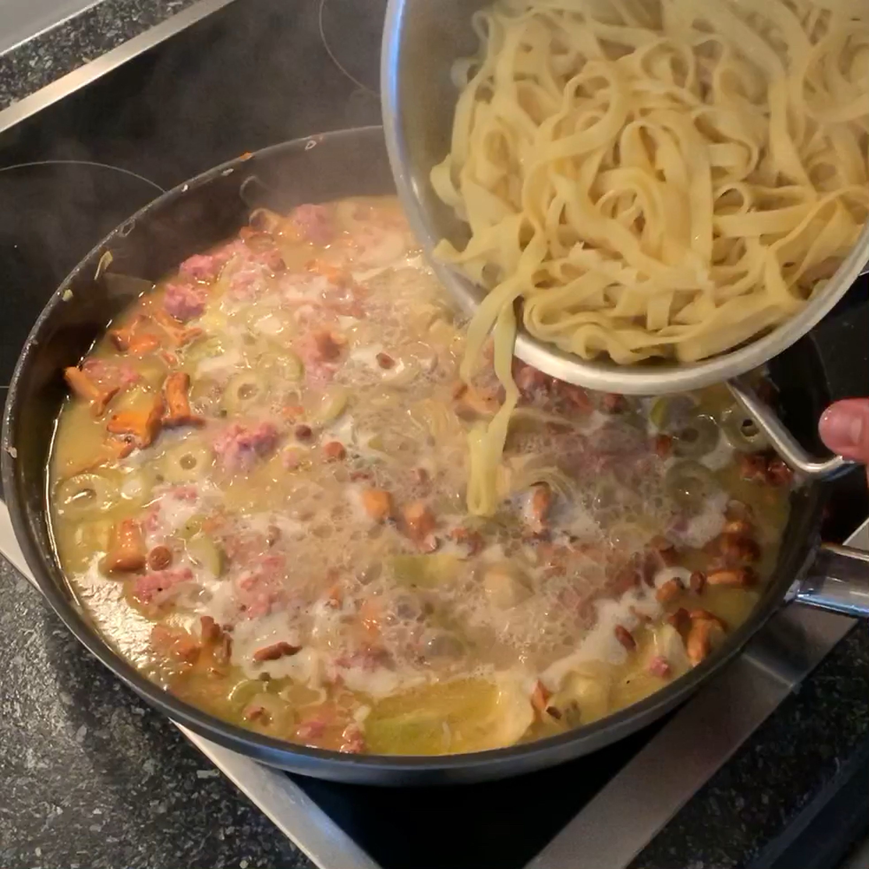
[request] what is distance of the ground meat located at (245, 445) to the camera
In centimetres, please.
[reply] I'd estimate 51.7 cm.
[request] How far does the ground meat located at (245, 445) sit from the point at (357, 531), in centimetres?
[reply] 5.1 cm
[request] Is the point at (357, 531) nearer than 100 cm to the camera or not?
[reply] yes
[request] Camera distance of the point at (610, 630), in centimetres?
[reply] Looks like 48.0 cm.
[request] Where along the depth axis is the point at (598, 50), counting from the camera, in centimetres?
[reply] The depth is 48.2 cm.
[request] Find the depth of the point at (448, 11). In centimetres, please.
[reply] 49.1 cm.
